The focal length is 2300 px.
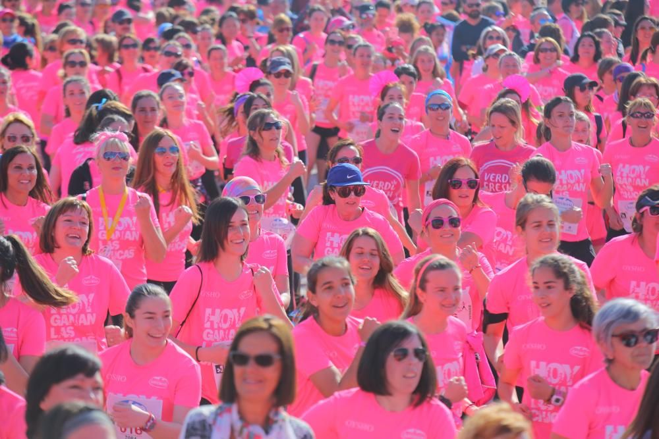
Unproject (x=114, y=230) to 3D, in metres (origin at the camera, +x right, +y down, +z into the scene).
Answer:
(-1.44, 0.07, 15.42)

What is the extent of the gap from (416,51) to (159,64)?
410 centimetres

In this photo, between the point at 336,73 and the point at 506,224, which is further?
the point at 336,73

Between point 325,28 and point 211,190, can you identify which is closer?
point 211,190

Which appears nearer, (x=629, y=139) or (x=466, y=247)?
(x=466, y=247)

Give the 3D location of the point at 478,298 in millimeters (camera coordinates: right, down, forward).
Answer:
(925, 492, 14305)

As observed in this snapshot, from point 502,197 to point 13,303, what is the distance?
19.6 feet

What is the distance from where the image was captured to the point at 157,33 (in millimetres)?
36719

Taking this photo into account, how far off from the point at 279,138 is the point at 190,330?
221 inches

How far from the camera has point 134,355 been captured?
1139 centimetres

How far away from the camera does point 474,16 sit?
34000 millimetres

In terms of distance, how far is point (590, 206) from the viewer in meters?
19.7

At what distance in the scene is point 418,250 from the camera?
17.1 metres

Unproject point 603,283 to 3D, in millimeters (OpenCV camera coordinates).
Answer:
(1666, 389, 13984)

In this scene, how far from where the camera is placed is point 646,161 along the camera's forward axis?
19141 millimetres

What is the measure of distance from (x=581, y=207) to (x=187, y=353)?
7371 mm

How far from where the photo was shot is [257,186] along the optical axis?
15031mm

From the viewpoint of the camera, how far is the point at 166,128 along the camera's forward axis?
21.9 meters

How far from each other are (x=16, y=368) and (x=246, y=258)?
11.4 ft

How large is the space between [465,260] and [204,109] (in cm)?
1173

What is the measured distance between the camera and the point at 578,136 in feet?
68.2

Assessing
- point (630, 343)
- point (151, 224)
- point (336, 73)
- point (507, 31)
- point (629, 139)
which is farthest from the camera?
point (507, 31)

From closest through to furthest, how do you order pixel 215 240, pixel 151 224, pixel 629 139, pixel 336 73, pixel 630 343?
pixel 630 343, pixel 215 240, pixel 151 224, pixel 629 139, pixel 336 73
